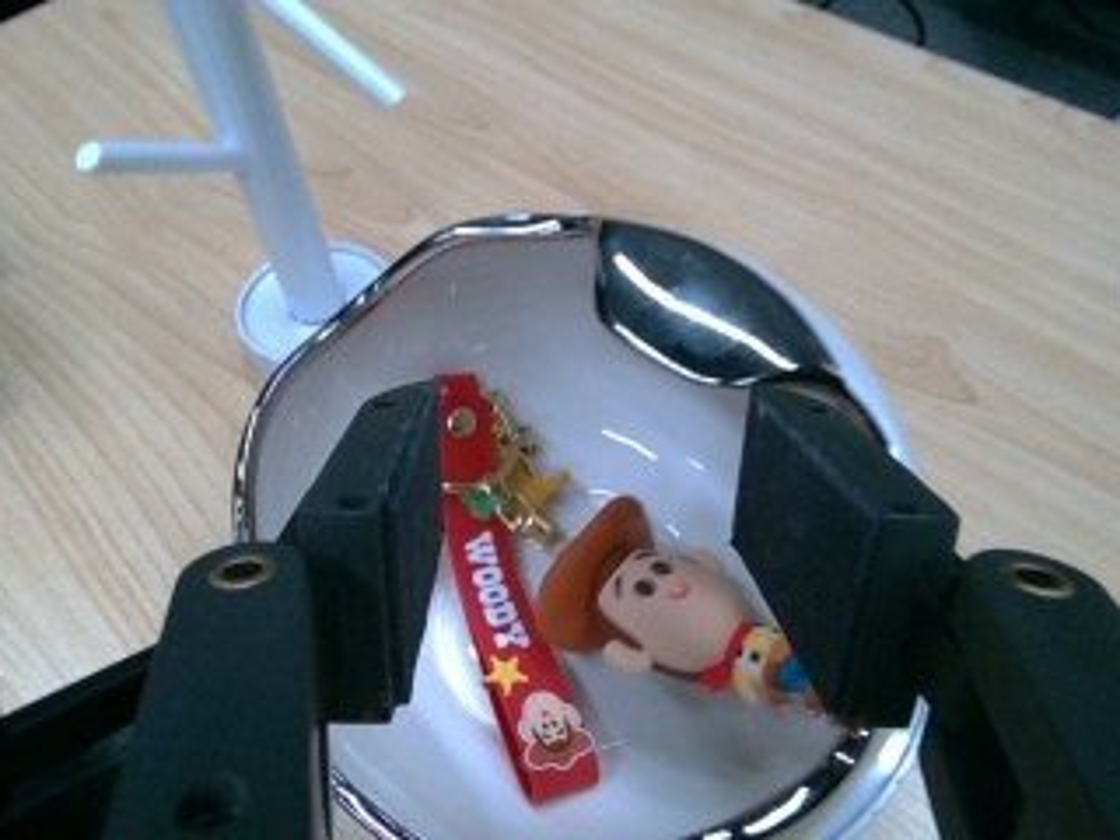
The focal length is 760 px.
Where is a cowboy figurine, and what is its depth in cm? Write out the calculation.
Location: (638, 603)
Edges: (565, 553), (783, 705)
Apparent size = √((783 − 565)² + (705 − 553)²) = 266 px
True size ≈ 5.5 cm
Distance from the camera = focal length × true size ÷ apparent size = 760 × 5.5 ÷ 266 = 15.7 cm
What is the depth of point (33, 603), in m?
0.231
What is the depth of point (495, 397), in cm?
20.5
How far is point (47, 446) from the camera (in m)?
0.262
